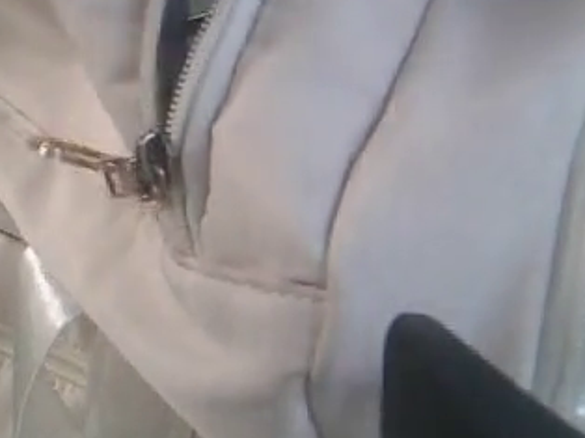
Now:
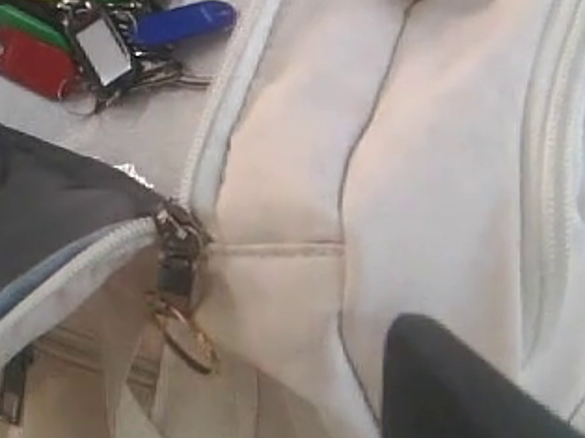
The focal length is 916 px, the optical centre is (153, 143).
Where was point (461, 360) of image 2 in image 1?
on the gripper
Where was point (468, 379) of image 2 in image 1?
on the gripper
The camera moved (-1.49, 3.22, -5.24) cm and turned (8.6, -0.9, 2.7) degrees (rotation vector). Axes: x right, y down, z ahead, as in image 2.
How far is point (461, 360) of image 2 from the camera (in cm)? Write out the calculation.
In image 1: it moves with the camera, so can't triangulate
Depth ≈ 10.3 cm
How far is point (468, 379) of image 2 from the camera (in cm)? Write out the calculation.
In image 1: it moves with the camera, so can't triangulate
Depth ≈ 9.8 cm
